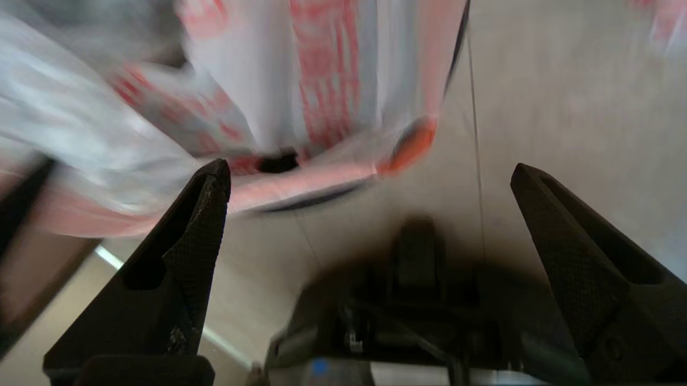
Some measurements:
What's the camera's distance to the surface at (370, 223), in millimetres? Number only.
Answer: 620
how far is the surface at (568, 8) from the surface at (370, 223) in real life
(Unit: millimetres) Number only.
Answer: 391
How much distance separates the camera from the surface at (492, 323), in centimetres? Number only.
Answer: 44.8
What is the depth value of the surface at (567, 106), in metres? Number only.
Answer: 0.435
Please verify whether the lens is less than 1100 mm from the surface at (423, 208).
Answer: Yes.
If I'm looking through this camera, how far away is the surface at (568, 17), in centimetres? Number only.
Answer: 37.4
